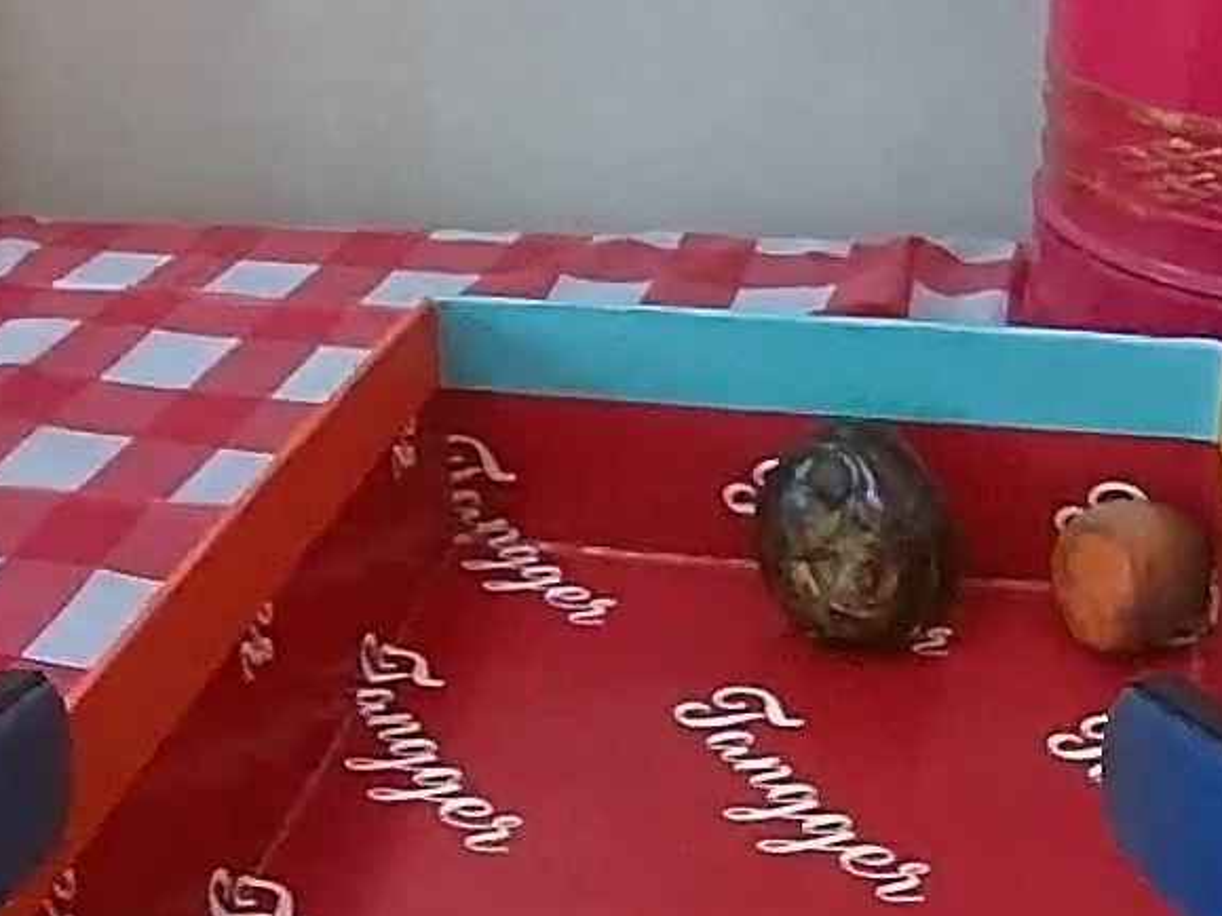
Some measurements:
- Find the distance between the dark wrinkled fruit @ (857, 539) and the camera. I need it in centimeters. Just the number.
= 29.2
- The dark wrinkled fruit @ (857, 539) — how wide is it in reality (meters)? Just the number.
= 0.038
